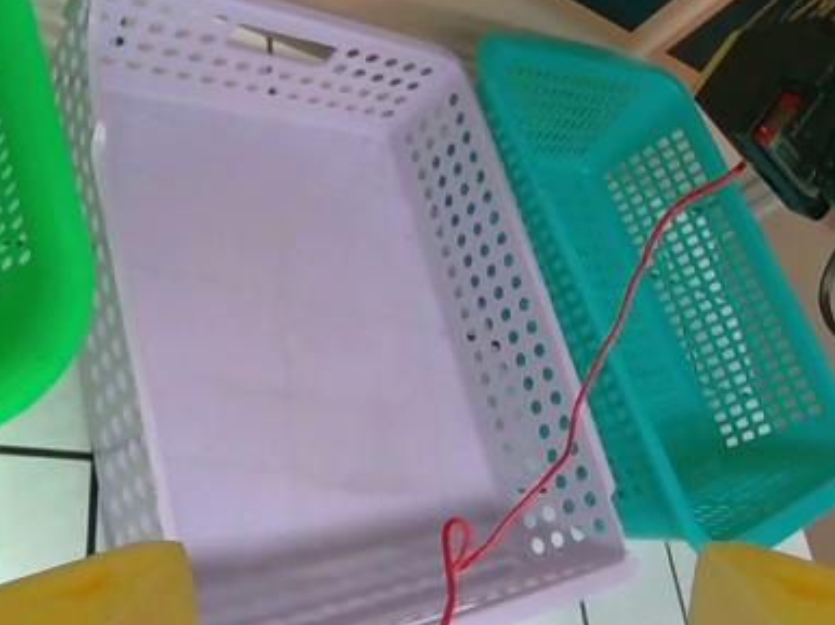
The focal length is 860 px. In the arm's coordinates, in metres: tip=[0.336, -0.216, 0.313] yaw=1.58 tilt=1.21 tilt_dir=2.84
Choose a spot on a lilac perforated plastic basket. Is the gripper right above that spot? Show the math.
Lilac perforated plastic basket: pixel (487, 288)
Spot straight below the gripper: below the picture
Offset right in the picture ~ 0.239 m
Offset up in the picture ~ 0.278 m
Picture right, in the arm's axes = (cos(yaw), sin(yaw)) = (cos(1.58), sin(1.58)) = (-0.009, 1.000)
Picture up, in the arm's axes = (-sin(yaw), cos(yaw)) = (-1.000, -0.009)
Move = offset right * picture right + offset up * picture up = 0.239 * (-0.009, 1.000) + 0.278 * (-1.000, -0.009) = (-0.280, 0.236) m
Goal = tip + move = (0.336, -0.216) + (-0.280, 0.236) = (0.056, 0.020) m
Distance to move = sqrt((-0.280)**2 + 0.236**2) = 0.366 m
Lined up (within 0.02 m)? 0.366 >= 0.02, so no
